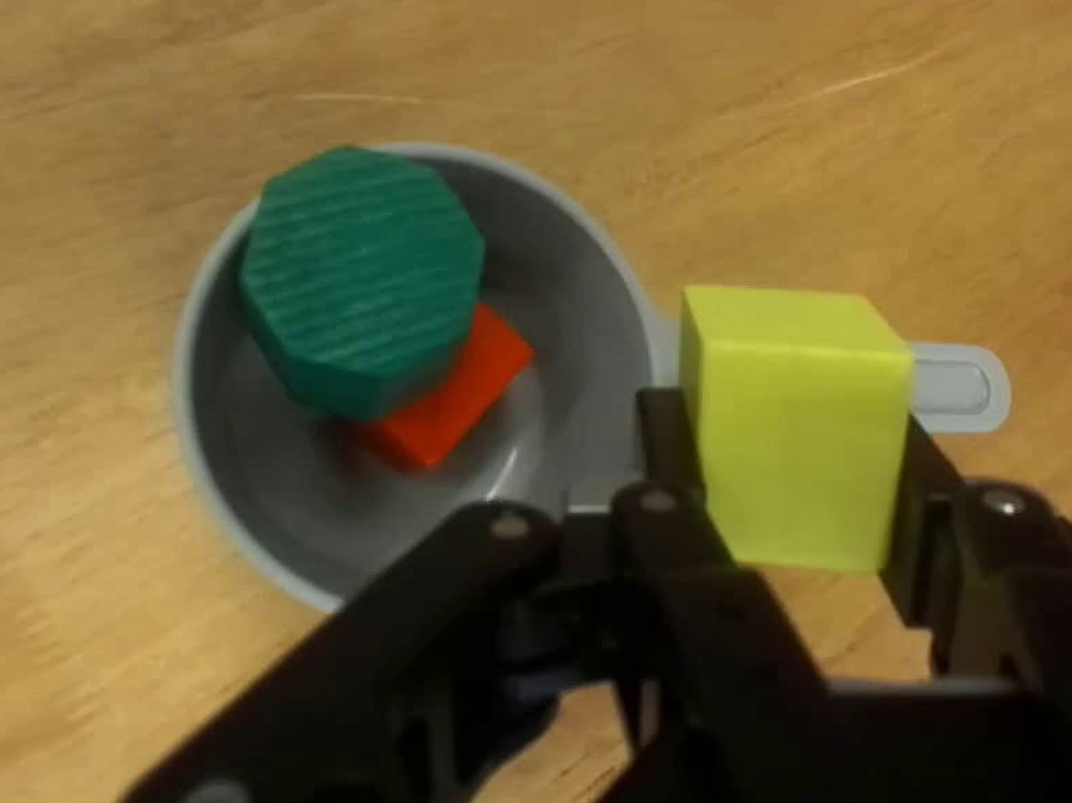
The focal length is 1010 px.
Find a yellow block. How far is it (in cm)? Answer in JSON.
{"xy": [800, 447], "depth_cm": 14.6}
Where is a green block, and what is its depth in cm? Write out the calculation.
Pixel: (360, 268)
Endpoints: (257, 340), (468, 213)
Apparent size = √((468 - 257)² + (340 - 213)²) = 246 px
Actual size ≈ 4.0 cm
Distance from the camera = focal length × actual size / apparent size = 1010 × 4.0 / 246 = 16.4 cm
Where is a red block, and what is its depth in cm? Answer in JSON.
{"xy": [462, 388], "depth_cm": 20.0}
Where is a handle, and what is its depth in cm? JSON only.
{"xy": [956, 388], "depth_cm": 21.6}
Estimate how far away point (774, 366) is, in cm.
14.3
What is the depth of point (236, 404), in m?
0.21
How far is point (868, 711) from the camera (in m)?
0.09
